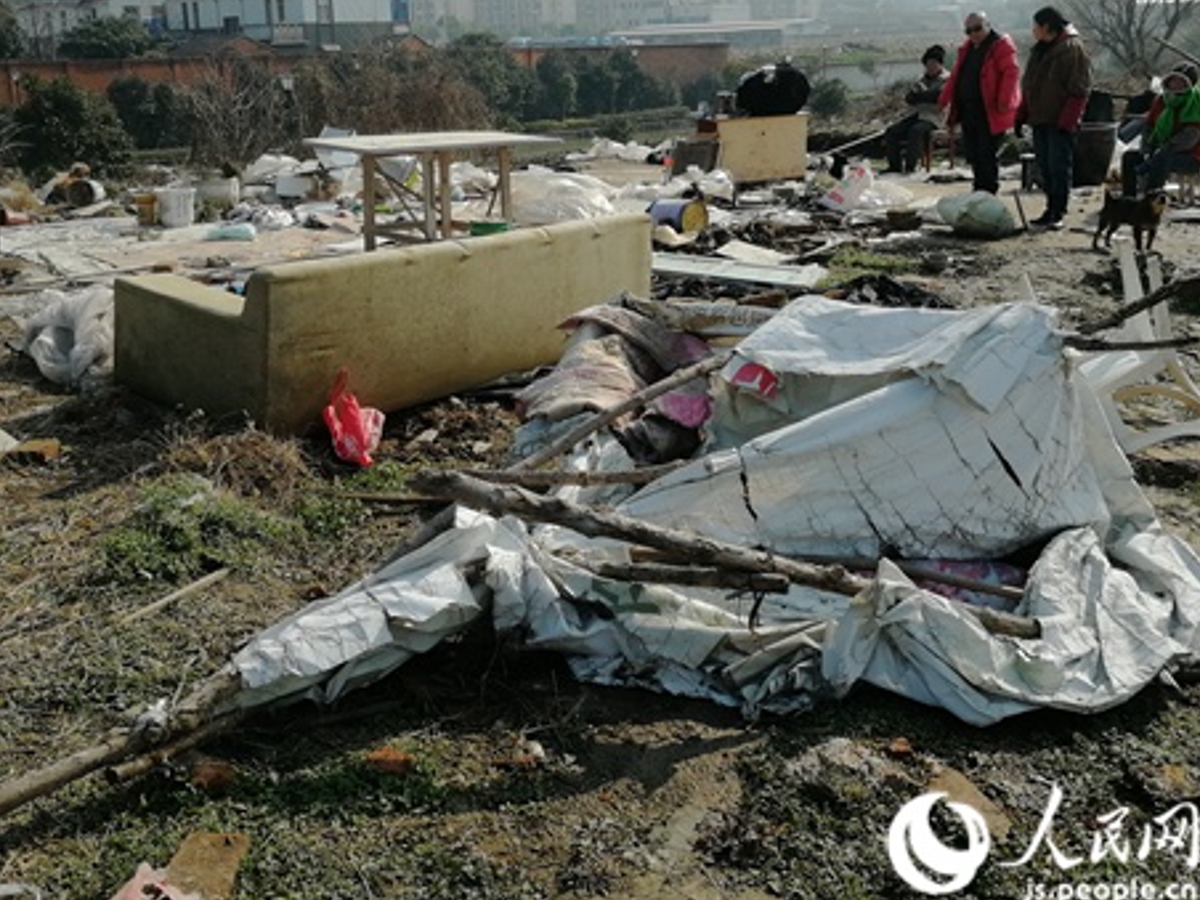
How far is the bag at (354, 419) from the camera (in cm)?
430.4
